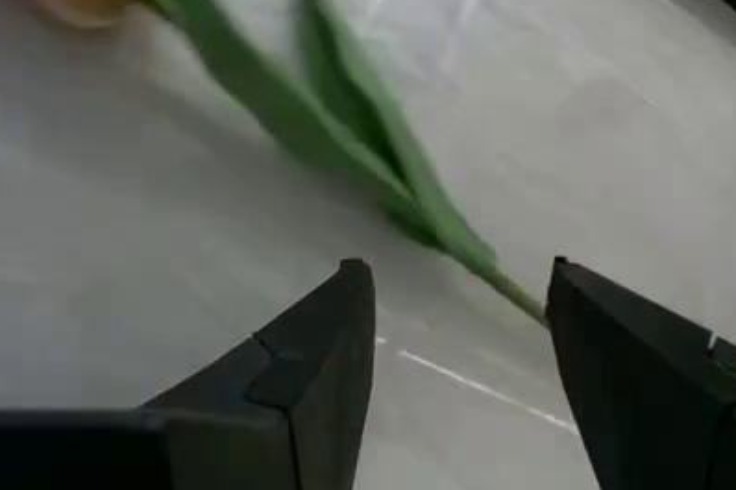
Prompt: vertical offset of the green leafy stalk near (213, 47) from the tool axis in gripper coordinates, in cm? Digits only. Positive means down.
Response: -3.8

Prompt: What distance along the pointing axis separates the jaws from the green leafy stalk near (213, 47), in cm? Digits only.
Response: 4.2

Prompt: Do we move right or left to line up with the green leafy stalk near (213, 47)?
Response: left

